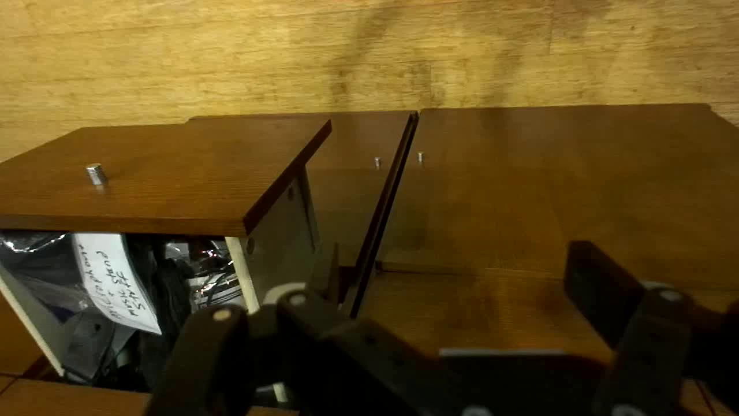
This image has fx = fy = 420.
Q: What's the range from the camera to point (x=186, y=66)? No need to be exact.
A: From the viewpoint of this photo, point (x=186, y=66) is 129 cm away.
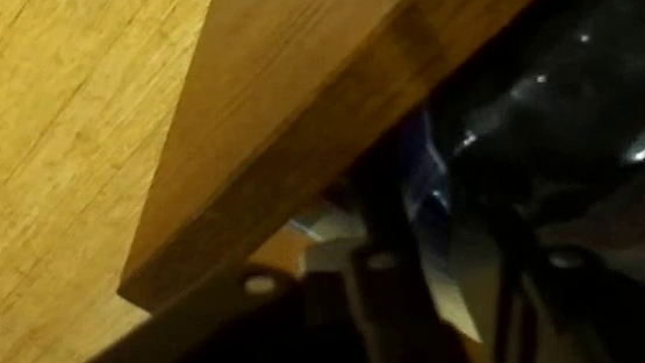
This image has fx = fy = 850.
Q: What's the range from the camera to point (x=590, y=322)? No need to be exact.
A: From the viewpoint of this photo, point (x=590, y=322) is 11 cm away.
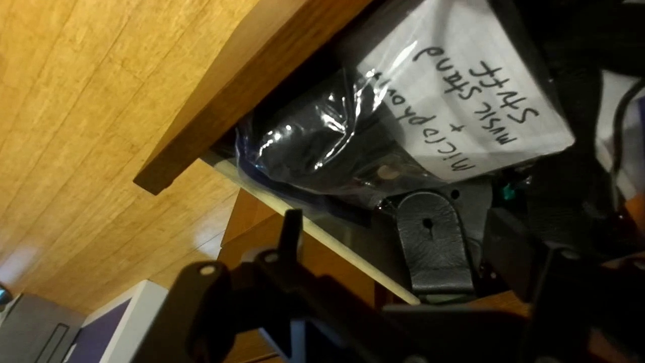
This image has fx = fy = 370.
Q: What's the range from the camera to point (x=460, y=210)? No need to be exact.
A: From the viewpoint of this photo, point (x=460, y=210) is 27 cm away.
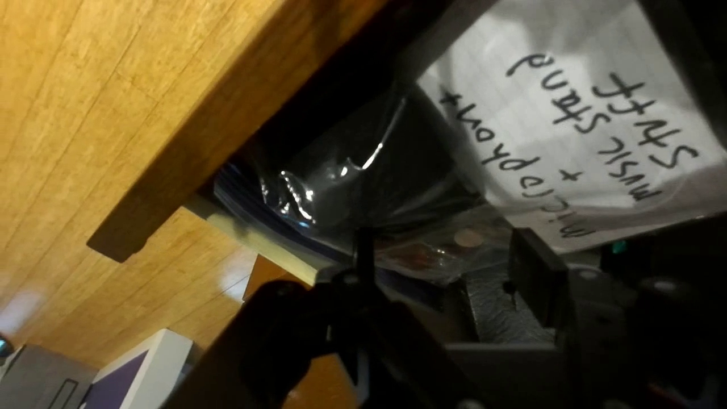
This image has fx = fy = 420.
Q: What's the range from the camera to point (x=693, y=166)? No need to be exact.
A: From the viewpoint of this photo, point (x=693, y=166) is 14 cm away.
